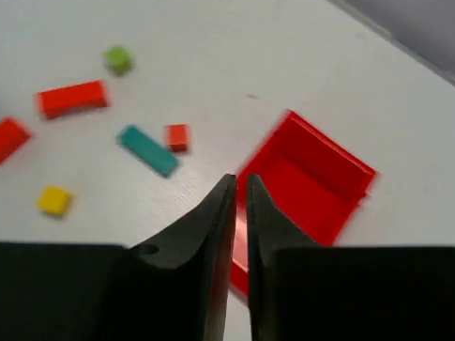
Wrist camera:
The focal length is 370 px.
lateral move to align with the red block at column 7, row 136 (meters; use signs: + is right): -0.270
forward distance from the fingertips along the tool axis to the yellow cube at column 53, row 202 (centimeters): 10.9
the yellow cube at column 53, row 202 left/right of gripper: left
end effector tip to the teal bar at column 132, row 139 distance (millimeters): 315
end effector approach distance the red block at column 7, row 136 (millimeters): 175
